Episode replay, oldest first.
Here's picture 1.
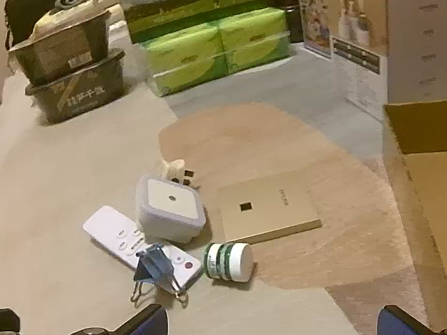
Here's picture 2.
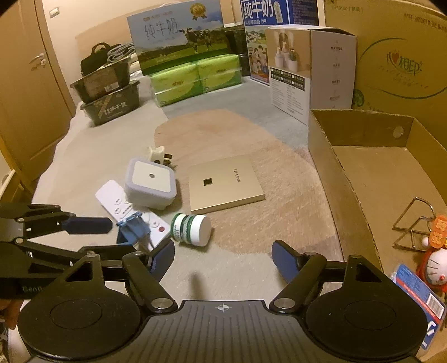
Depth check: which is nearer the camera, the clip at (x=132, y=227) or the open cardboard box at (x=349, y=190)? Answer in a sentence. Looking at the clip at (x=132, y=227) and the open cardboard box at (x=349, y=190), the camera sits closer to the open cardboard box.
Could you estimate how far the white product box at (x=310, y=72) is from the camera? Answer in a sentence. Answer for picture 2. The camera's distance to the white product box at (x=310, y=72) comes out to 28.1 centimetres.
